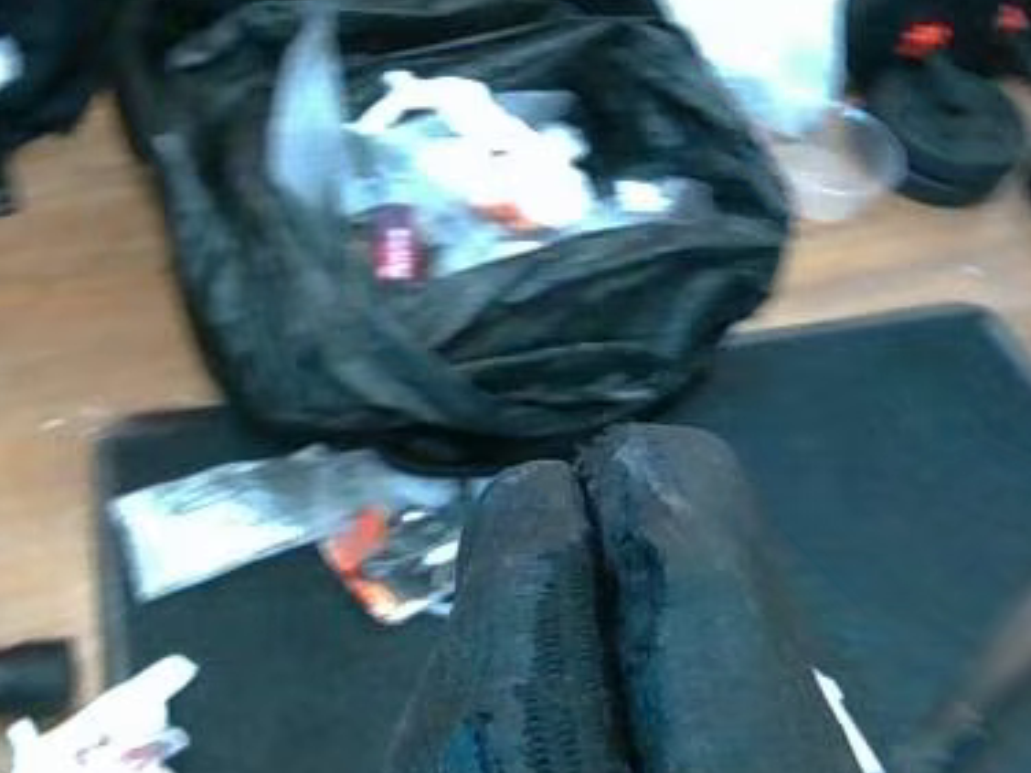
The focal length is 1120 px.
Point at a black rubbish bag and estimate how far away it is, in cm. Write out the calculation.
Pixel: (500, 360)
Edges: (172, 237), (753, 136)
Size in the image = sqrt((753 - 172)^2 + (237 - 136)^2) = 590 px
True size ≈ 48.0 cm
Distance from the camera = focal length * true size / size in the image = 1120 * 48.0 / 590 = 91.1 cm
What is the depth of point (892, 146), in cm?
127.7
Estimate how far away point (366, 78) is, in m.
0.945
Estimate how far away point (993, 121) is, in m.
1.311
